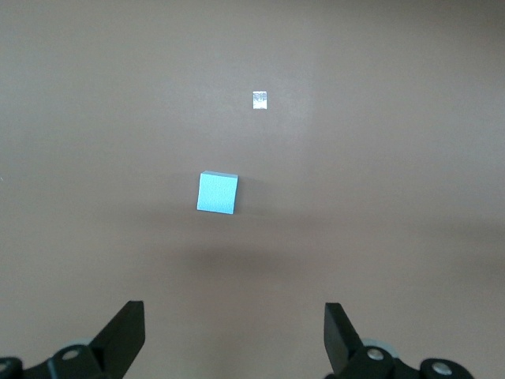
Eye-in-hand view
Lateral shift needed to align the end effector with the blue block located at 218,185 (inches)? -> left: 2.0 in
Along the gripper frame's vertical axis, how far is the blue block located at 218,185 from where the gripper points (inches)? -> up: 1.7 in
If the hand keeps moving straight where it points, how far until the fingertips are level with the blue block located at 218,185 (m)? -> ~0.344 m
